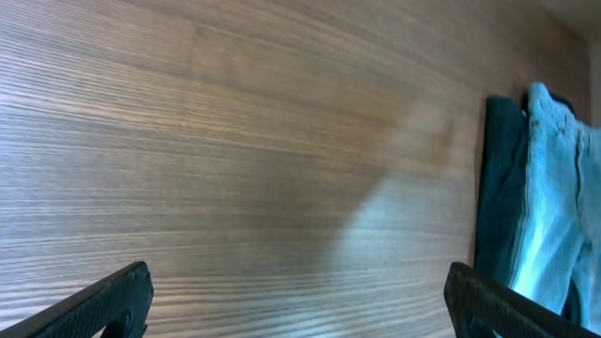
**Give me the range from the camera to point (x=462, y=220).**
About 462 millimeters

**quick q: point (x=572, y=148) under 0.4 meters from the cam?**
No

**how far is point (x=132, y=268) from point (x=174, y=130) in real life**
About 192 millimeters

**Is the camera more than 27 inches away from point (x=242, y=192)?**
No

